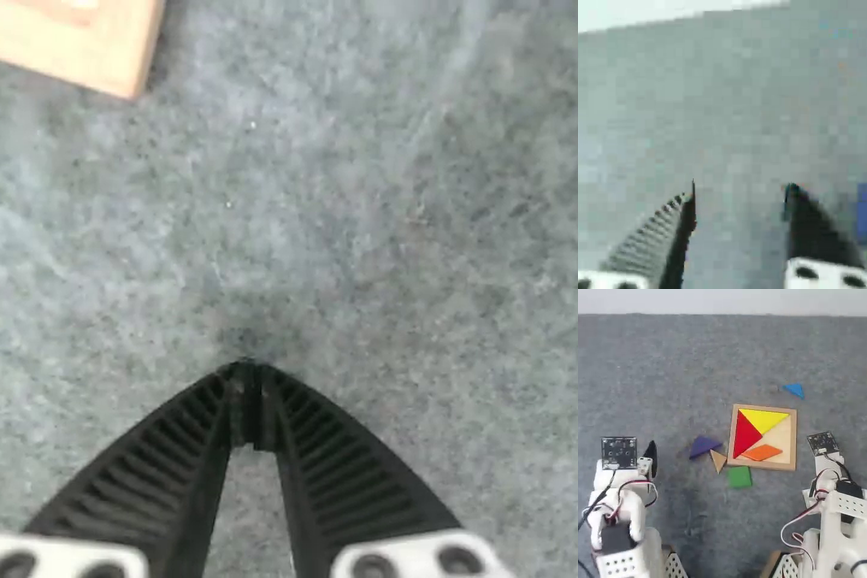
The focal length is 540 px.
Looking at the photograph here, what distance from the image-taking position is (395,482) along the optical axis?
0.292ft

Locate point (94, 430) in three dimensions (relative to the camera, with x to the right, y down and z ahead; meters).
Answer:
(-0.042, 0.031, 0.119)

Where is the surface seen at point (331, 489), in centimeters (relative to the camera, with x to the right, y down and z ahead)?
(0.7, 3.2, 8.8)

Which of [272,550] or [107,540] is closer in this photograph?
[107,540]

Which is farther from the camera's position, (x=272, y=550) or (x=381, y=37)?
(x=272, y=550)

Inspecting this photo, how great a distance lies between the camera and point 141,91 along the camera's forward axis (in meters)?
0.101

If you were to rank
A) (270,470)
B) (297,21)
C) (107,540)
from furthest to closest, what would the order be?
1. (270,470)
2. (297,21)
3. (107,540)

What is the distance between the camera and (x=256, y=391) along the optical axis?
0.386 ft

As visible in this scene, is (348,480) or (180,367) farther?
(180,367)

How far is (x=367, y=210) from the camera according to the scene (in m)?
0.108

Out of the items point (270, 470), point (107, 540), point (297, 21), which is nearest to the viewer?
point (107, 540)

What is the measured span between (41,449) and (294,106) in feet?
0.297

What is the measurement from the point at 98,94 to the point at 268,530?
0.100 meters

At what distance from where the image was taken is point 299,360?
116 mm

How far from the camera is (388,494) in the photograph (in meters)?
0.087

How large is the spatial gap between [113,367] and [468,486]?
86 millimetres

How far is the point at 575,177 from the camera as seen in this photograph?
108 mm

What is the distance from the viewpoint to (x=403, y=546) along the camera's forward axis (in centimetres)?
7.4

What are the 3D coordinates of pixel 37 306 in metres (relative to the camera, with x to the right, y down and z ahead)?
(-0.051, 0.004, 0.111)

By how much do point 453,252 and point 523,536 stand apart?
2.97 inches

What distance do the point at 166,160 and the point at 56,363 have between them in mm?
48

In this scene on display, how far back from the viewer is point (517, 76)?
103mm

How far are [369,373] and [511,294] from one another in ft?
0.113
